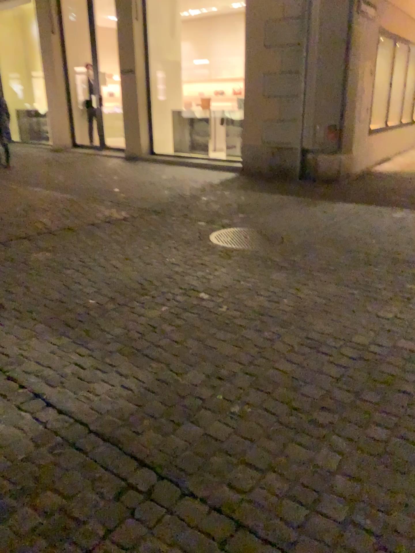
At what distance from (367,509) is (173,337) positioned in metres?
1.36

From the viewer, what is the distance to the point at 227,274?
3551 mm

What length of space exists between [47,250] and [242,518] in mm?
3143

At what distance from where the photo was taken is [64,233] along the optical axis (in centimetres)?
457

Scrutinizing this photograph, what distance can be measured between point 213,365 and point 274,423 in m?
0.51

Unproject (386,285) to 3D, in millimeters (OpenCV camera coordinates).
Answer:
(1313, 107, 3354)

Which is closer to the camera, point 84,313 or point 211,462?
point 211,462

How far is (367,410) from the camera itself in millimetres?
1984

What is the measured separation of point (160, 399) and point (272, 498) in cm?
70

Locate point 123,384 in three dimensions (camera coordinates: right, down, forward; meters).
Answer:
(-0.40, 0.54, 2.19)

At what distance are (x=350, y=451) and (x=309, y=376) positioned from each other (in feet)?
1.66

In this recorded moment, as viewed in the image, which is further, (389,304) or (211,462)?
(389,304)

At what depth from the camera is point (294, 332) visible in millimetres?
2639

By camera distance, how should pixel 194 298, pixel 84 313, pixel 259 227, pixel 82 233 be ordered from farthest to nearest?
1. pixel 259 227
2. pixel 82 233
3. pixel 194 298
4. pixel 84 313

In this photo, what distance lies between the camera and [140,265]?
375 cm

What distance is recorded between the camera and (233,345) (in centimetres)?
250

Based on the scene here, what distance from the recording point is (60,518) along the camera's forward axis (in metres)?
1.50

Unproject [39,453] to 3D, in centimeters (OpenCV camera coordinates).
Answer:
(-64, 70, 177)

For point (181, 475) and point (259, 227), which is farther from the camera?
point (259, 227)

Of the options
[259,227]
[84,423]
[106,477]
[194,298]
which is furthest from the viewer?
[259,227]

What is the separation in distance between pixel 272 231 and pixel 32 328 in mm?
2752

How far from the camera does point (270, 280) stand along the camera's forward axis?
3426 mm

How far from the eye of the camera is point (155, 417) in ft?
6.47
